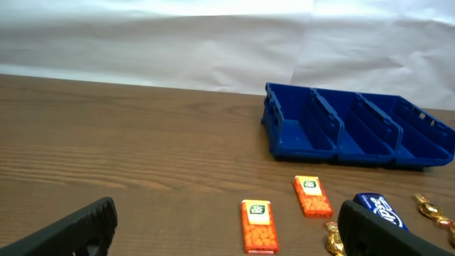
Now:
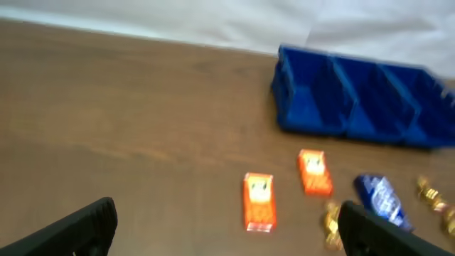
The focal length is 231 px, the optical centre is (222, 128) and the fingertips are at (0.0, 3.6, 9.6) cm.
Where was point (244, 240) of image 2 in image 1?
out of view
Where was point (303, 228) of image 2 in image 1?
[308, 250]
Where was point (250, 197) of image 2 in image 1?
[249, 219]
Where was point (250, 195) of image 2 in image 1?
[249, 218]
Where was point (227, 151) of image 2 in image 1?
[223, 179]
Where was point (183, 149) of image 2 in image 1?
[178, 179]
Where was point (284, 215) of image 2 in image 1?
[285, 238]
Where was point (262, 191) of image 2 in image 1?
[261, 213]
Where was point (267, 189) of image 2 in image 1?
[266, 211]
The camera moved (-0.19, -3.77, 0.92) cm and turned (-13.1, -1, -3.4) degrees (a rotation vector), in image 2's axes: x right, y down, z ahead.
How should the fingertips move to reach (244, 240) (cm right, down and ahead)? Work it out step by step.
Match in image 1: out of view, so can't triangulate
Depth ≈ 25.9 cm
Right of the camera = (x − centre x) × depth ÷ focal length = (244 − 222) × 25.9 ÷ 231 = 2.5 cm
Down from the camera = (y − centre y) × depth ÷ focal length = (240 − 128) × 25.9 ÷ 231 = 12.6 cm
Offset = (right, down, depth) − fingertips = (2.5, 12.6, 25.9) − (0.0, 3.6, 9.6) = (2.5, 9.0, 16.3) cm
Would the fingertips close on that exact spot? no
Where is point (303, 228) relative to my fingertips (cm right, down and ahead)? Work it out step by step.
Match in image 1: (308, 250)
Lens distortion: small
Without the rotation = (308, 250) rotated by (13.1, 1, 3.4) degrees = (300, 194)
Disparity in y = 194 − 228 = -34 px
Pixels from centre = 194 − 128 = 66 px
Depth = (focal length × move down − pixels from centre × move ahead) ÷ disparity = (231 × (-3.77) − 66 × 0.92) ÷ (-34) = (-870.87 − 60.72) ÷ (-34) = -931.59 ÷ (-34) = 27.4 cm
Right of the camera = (x − centre x) × depth ÷ focal length = (303 − 222) × 27.4 ÷ 231 = 9.6 cm
Down from the camera = (y − centre y) × depth ÷ focal length = (228 − 128) × 27.4 ÷ 231 = 11.9 cm
Offset = (right, down, depth) − fingertips = (9.6, 11.9, 27.4) − (0.0, 3.6, 9.6) = (9.6, 8.3, 17.8) cm
Would the fingertips close on that exact spot? no
